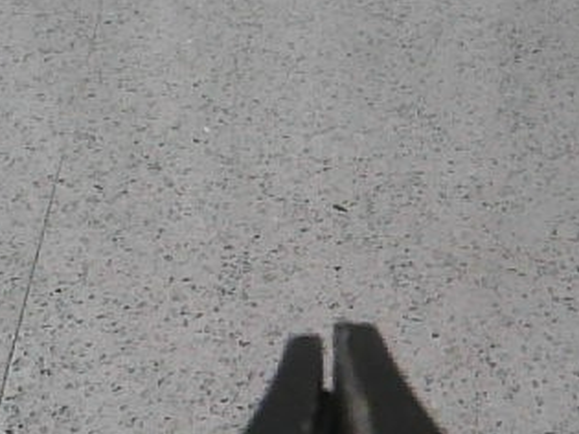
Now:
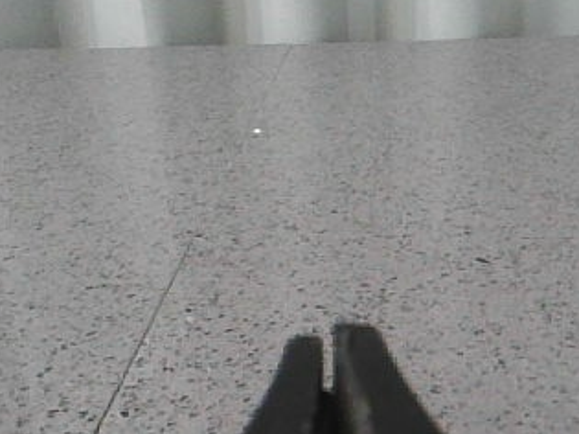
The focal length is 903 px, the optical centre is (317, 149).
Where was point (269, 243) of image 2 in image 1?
[133, 191]
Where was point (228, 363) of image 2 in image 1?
[103, 361]
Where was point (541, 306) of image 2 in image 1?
[390, 268]
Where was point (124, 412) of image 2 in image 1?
[8, 431]
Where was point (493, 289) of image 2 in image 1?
[348, 248]
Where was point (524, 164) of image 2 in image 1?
[382, 65]
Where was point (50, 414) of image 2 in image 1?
out of view
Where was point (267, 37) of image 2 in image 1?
out of view
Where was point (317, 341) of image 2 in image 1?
on the gripper
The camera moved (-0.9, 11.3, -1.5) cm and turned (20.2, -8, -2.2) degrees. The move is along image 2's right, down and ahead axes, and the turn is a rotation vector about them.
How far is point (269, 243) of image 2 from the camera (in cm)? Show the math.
Same point in image 1: (133, 191)
Lens distortion: small
With the camera's turn undone = (133, 191) rotated by (-20.2, 8, 2.2) degrees = (245, 521)
Disparity in y = 521 - 243 = 278 px
Pixels from centre = 521 - 149 = 372 px
Depth = (focal length * move down - pixels from centre * move ahead) / disparity = (903 * 11.3 - 372 * (-1.5)) / 278 = (10203.9 - (-558)) / 278 = 10761.9 / 278 = 38.7 cm
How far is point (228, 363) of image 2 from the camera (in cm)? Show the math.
Same point in image 1: (103, 361)
Lens distortion: small
With the camera's turn undone = (103, 361) rotated by (-20.2, 8, 2.2) degrees = (195, 726)
Disparity in y = 726 - 363 = 363 px
Pixels from centre = 726 - 149 = 577 px
Depth = (focal length * move down - pixels from centre * move ahead) / disparity = (903 * 11.3 - 577 * (-1.5)) / 363 = (10203.9 - (-865.5)) / 363 = 11069.4 / 363 = 30.5 cm
